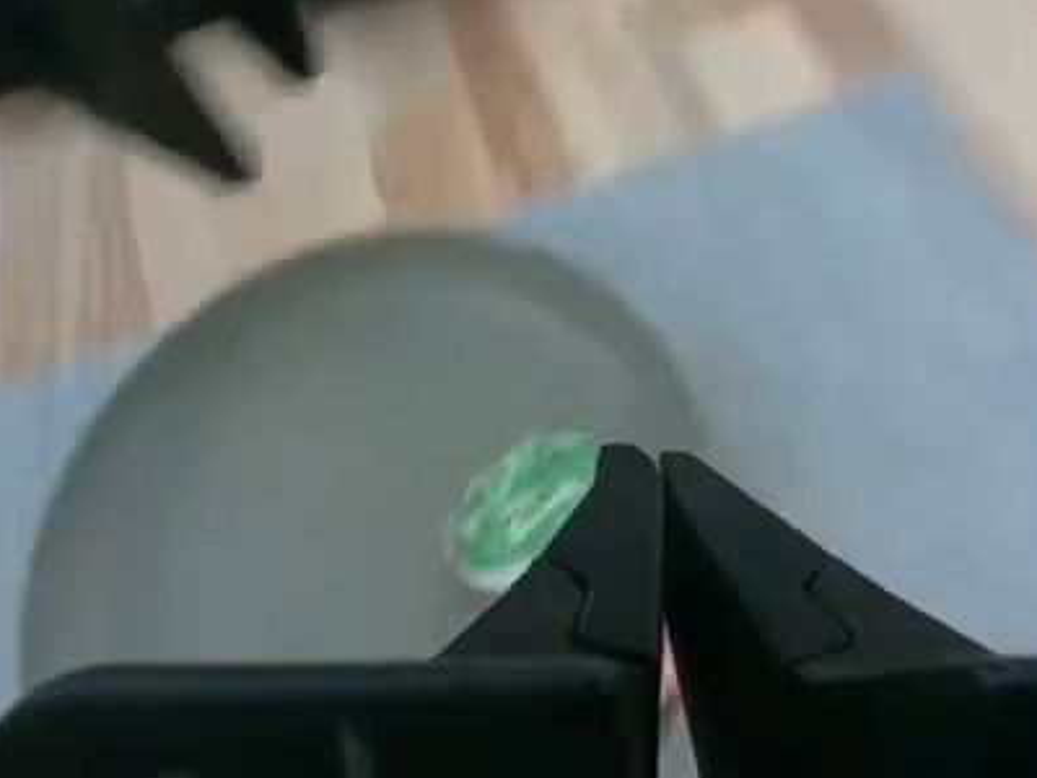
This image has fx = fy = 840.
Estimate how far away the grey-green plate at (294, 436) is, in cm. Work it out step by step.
True span ≈ 18.2 cm
Edge pixels: (65, 469), (693, 427)
Span in the image = √((693 − 65)² + (469 − 427)²) = 629 px
Distance from the camera = focal length × true span / span in the image = 840 × 18.2 / 629 = 24.3 cm
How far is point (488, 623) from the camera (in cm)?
6.4
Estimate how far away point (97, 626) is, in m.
0.23
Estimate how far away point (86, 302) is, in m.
0.31
